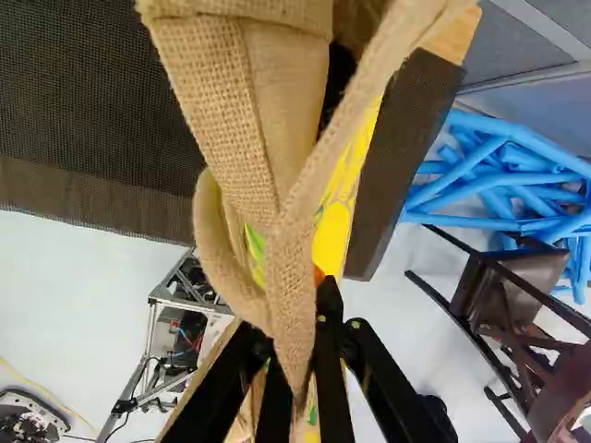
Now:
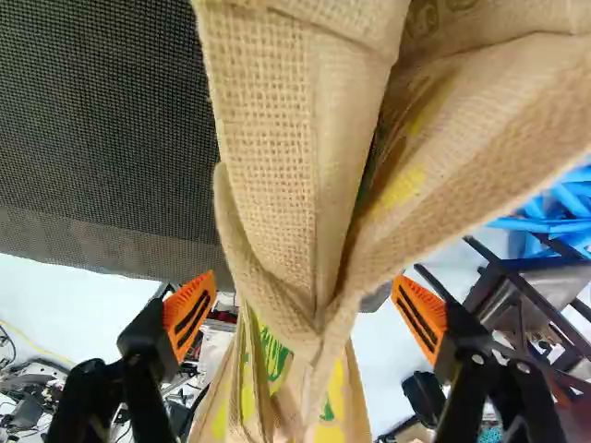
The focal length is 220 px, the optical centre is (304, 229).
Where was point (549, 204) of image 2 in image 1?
[520, 210]
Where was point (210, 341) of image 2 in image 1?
[213, 327]
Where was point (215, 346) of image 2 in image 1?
[218, 332]
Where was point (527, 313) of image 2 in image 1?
[513, 304]
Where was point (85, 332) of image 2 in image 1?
[69, 356]
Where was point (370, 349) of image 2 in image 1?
hidden
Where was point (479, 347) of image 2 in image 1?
moved
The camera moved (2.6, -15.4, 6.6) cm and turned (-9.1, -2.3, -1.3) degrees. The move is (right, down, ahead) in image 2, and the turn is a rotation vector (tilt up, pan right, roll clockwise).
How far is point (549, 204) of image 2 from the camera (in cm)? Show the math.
Match in image 1: (520, 210)
Lens distortion: too large to triangulate
Estimated depth ≈ 106.9 cm
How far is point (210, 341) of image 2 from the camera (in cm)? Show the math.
Match in image 1: (213, 327)
Lens distortion: small
With the camera's turn undone = (213, 327) rotated by (9.1, 2.3, 1.3) degrees = (226, 285)
Parallax in y = 285 - 341 = -56 px
Pixels from centre = 285 - 229 = 56 px
Depth = (focal length × move down - pixels from centre × move ahead) / parallax = (220 × (-15.4) - 56 × 6.6) / (-56) = (-3388 - 369.6) / (-56) = -3757.6 / (-56) = 67.1 cm
